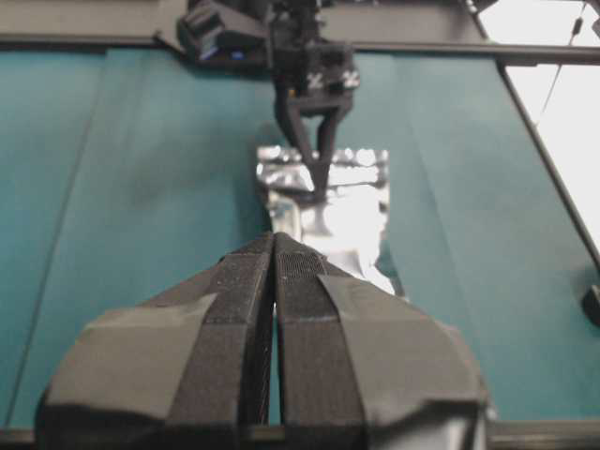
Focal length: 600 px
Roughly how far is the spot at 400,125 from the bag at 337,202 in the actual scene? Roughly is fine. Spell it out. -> Sixteen centimetres.
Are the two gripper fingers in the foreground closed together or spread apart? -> The two foreground gripper fingers are closed together.
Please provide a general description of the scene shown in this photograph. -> A gripper with black and grey fingers extends from the bottom of the view over a teal surface. Beyond it lies a shiny, silver, pouch-like item, with a second black mechanical arm reaching towards it from the top. A small dark object is partly visible at the right edge.
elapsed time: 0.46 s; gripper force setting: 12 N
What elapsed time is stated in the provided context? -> The stated elapsed time is 0.46 s.
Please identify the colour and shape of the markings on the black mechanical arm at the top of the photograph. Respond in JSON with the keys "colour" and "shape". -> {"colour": "white", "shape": "cross"}
